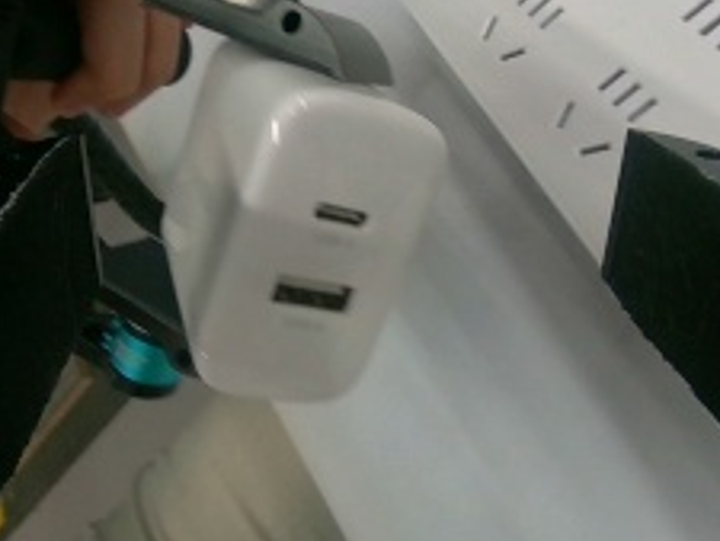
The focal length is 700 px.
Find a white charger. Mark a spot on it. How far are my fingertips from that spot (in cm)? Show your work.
Where the fingertips would meet: pixel (351, 251), depth: about 11.2 cm
White charger: pixel (308, 174), depth: about 9.4 cm
Ahead = object depth - fingertip depth = 9.4 - 11.2 = -1.8 cm
Right of the fingertips: about -0.7 cm
Down from the fingertips: about -1.1 cm
Straight-line distance = sqrt(ahead^2 + right^2 + down^2) = sqrt((-1.8)^2 + (-0.7)^2 + (-1.1)^2) = 2.2 cm
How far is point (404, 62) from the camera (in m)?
0.27
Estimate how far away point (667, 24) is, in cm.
17.4
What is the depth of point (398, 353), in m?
0.23
